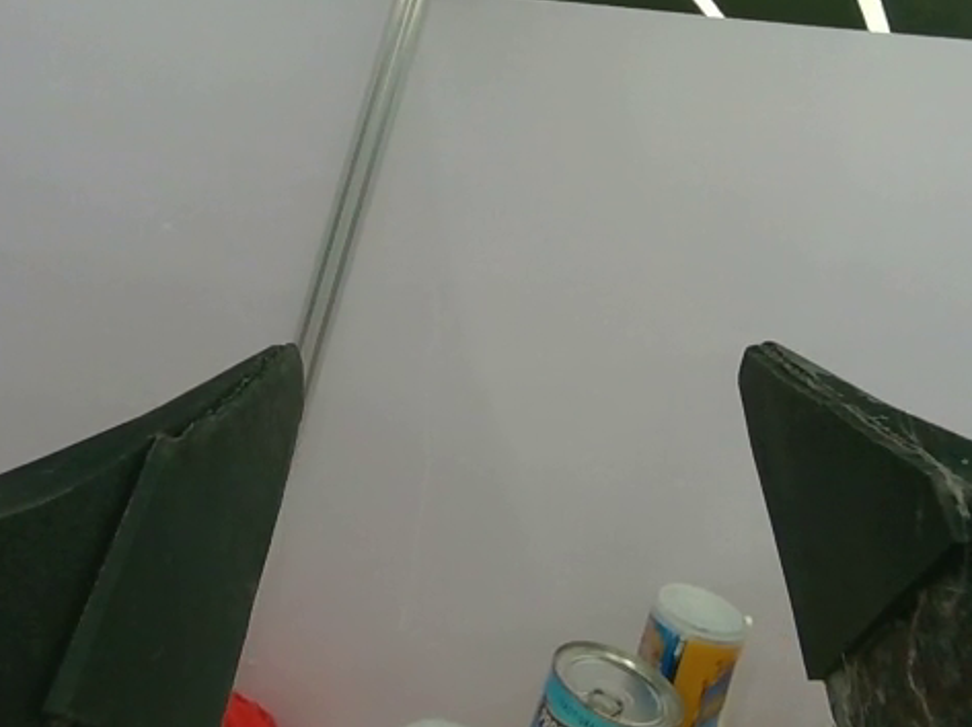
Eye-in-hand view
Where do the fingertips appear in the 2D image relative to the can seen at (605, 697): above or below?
above
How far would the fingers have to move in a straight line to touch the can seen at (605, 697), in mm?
423 mm
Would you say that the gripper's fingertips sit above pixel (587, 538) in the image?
yes
